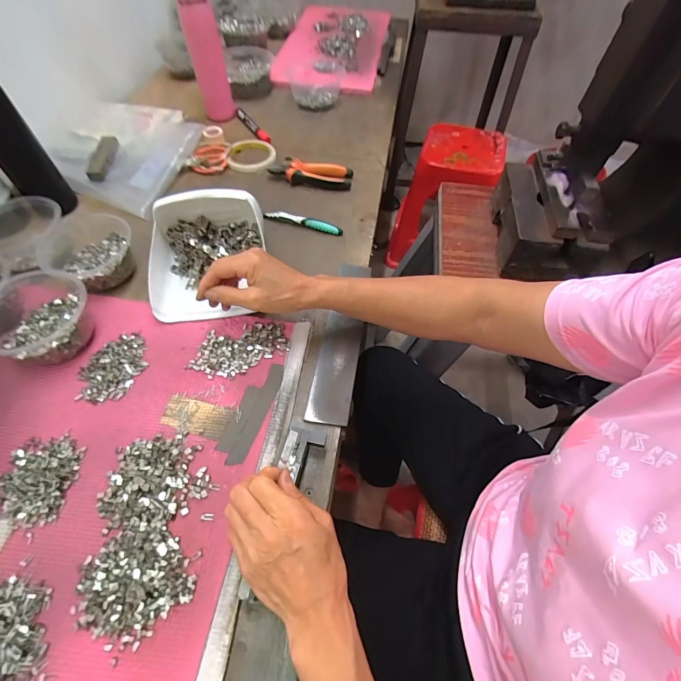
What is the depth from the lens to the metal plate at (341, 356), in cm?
46.5
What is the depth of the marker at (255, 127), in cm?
74.2
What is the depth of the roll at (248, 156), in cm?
69.3
